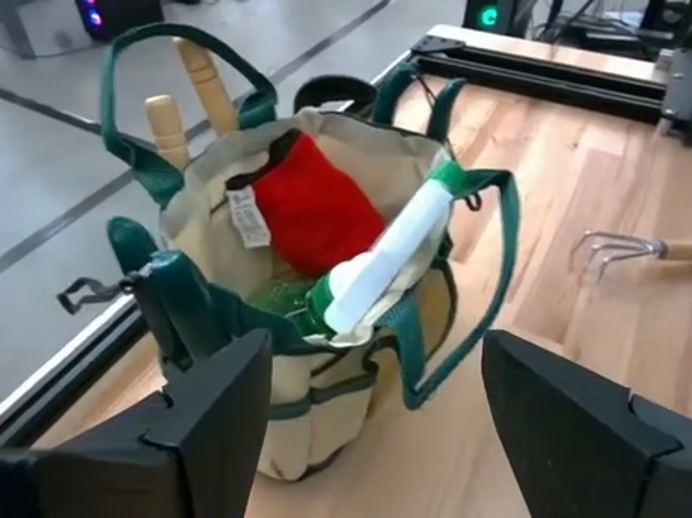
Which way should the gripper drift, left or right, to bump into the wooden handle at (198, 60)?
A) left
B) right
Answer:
A
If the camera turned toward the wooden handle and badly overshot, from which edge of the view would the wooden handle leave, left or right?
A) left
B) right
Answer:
B
